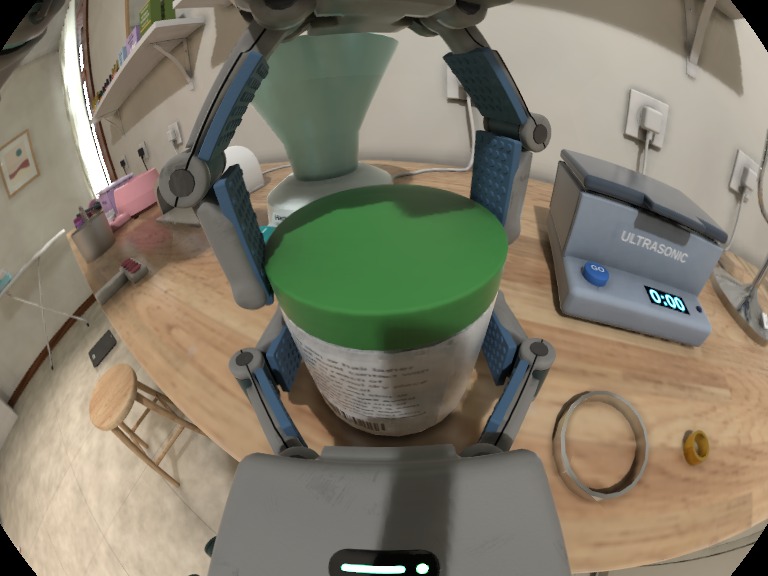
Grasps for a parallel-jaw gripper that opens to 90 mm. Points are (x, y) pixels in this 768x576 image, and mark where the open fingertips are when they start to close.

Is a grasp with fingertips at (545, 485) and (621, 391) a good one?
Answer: Yes

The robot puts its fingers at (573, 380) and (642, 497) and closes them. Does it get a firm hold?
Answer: Yes

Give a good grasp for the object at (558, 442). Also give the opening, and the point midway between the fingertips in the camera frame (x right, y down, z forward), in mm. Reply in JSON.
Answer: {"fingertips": [[571, 385], [627, 509]], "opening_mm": 86, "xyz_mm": [119, 86, 96]}

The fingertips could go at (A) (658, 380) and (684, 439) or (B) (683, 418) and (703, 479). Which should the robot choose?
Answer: B

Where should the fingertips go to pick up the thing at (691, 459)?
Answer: [[684, 421], [700, 478]]

